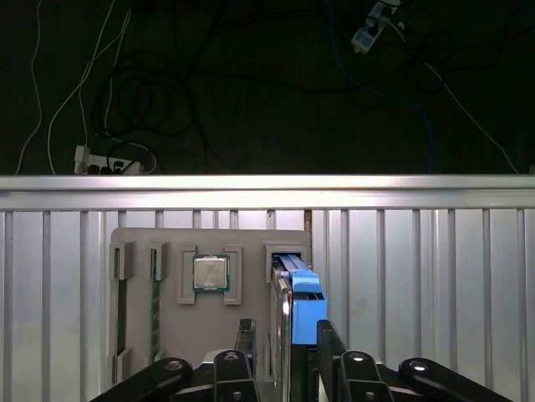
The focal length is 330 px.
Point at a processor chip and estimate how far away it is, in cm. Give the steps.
Position in the image: (211, 268)
Endpoints: (211, 255), (211, 291)
Size in the image = 291 − 255 = 36 px
True size ≈ 3.5 cm
Distance from the camera = focal length × true size ÷ size in the image = 330 × 3.5 ÷ 36 = 32.1 cm
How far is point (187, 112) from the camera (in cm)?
117.3
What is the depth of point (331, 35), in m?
1.191
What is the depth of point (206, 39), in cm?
117.6
